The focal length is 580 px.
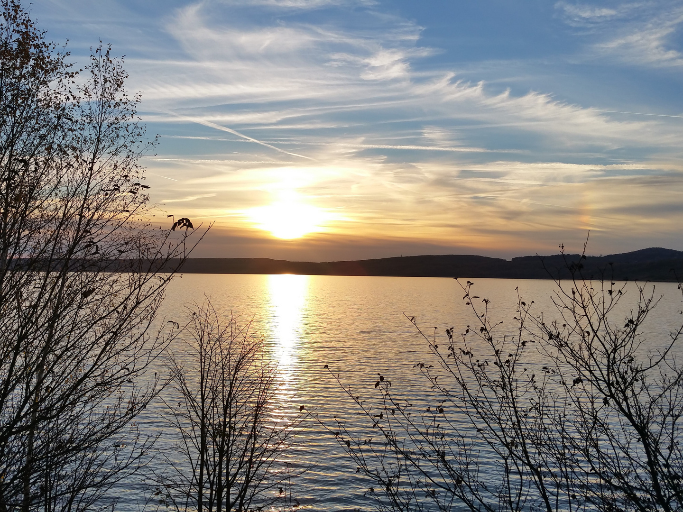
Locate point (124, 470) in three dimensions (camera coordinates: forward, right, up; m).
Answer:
(22.84, -8.66, -8.55)

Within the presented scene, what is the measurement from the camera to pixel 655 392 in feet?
80.9

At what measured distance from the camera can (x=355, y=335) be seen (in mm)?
63189

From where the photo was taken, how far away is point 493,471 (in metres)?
22.7

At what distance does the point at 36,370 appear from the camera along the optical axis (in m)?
9.40

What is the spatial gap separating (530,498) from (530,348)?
3205 cm

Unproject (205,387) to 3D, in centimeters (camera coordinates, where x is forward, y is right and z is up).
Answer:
(1830, -433, -416)

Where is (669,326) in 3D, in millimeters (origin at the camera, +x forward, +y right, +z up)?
(71639, 38984, -8466)

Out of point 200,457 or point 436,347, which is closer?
point 436,347

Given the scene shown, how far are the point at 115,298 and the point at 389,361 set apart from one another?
3307 cm

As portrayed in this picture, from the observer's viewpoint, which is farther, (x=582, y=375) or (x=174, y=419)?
(x=174, y=419)

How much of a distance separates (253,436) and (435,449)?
23.8 ft

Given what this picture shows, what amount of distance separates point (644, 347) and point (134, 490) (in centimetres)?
4457

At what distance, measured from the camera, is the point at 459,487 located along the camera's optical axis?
9625mm

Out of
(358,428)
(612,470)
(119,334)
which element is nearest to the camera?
(612,470)

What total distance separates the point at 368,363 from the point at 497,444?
20.0 m

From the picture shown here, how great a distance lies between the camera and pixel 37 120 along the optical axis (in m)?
11.0

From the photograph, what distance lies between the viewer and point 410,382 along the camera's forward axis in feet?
124

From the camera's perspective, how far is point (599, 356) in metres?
38.0

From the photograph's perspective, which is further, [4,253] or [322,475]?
[322,475]

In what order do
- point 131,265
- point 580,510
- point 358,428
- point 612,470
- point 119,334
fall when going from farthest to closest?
point 358,428
point 580,510
point 131,265
point 119,334
point 612,470

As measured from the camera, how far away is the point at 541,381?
35939 mm

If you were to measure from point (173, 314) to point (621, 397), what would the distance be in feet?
228
